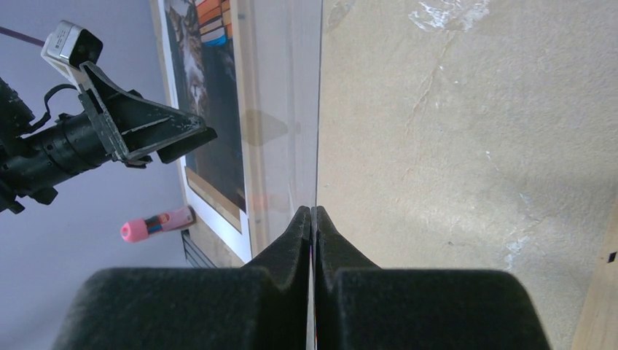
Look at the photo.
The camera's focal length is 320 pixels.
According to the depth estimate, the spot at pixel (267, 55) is 0.310m from the camera.
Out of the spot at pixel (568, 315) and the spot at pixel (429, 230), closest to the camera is the spot at pixel (568, 315).
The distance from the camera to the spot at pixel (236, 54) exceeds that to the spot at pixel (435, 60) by 0.169m.
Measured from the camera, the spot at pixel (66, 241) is 0.639m away.
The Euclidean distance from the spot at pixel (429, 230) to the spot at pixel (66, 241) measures 0.733m.
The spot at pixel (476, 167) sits 0.169m from the camera.
